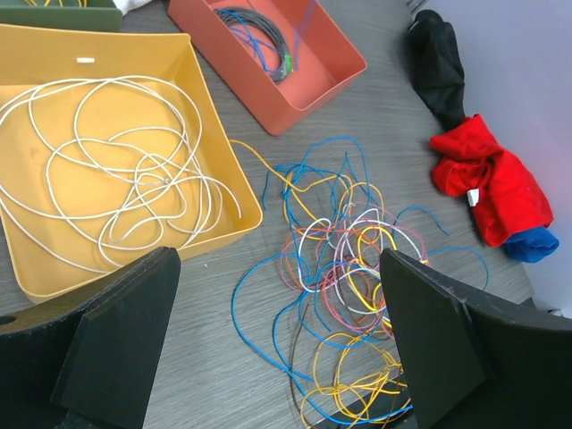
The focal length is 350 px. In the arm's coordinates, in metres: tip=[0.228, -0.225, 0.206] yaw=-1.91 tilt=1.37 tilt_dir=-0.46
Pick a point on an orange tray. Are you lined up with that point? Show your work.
Orange tray: pixel (331, 62)
Spot straight below the gripper: (166, 323)
Error right in the picture ≈ 0.173 m
Error up in the picture ≈ 0.384 m
Picture right, in the arm's axes = (cos(yaw), sin(yaw)) = (cos(-1.91), sin(-1.91)) = (-0.333, -0.943)
Picture up, in the arm's axes = (-sin(yaw), cos(yaw)) = (0.943, -0.333)
Move = error right × picture right + error up × picture up = 0.173 × (-0.333, -0.943) + 0.384 × (0.943, -0.333) = (0.305, -0.291) m
New position = tip + move = (0.228, -0.225) + (0.305, -0.291) = (0.533, -0.516) m
Distance to move = √(0.305² + (-0.291)²) = 0.422 m
Lined up (within 0.02 m)? 0.422 ≥ 0.02, so no
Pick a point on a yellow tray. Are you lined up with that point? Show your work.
Yellow tray: pixel (40, 55)
Spot straight below the gripper: (166, 323)
Error right in the picture ≈ -0.140 m
Error up in the picture ≈ 0.189 m
Picture right, in the arm's axes = (cos(yaw), sin(yaw)) = (cos(-1.91), sin(-1.91)) = (-0.333, -0.943)
Picture up, in the arm's axes = (-sin(yaw), cos(yaw)) = (0.943, -0.333)
Move = error right × picture right + error up × picture up = -0.140 × (-0.333, -0.943) + 0.189 × (0.943, -0.333) = (0.225, 0.069) m
New position = tip + move = (0.228, -0.225) + (0.225, 0.069) = (0.453, -0.156) m
Distance to move = √(0.225² + 0.069²) = 0.235 m
Lined up (within 0.02 m)? 0.235 ≥ 0.02, so no
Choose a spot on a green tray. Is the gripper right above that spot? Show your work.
Green tray: pixel (100, 17)
Spot straight below the gripper: (166, 323)
Error right in the picture ≈ -0.108 m
Error up in the picture ≈ 0.231 m
Picture right, in the arm's axes = (cos(yaw), sin(yaw)) = (cos(-1.91), sin(-1.91)) = (-0.333, -0.943)
Picture up, in the arm's axes = (-sin(yaw), cos(yaw)) = (0.943, -0.333)
Move = error right × picture right + error up × picture up = -0.108 × (-0.333, -0.943) + 0.231 × (0.943, -0.333) = (0.254, 0.025) m
New position = tip + move = (0.228, -0.225) + (0.254, 0.025) = (0.482, -0.200) m
Distance to move = √(0.254² + 0.025²) = 0.255 m
Lined up (within 0.02 m)? 0.255 ≥ 0.02, so no
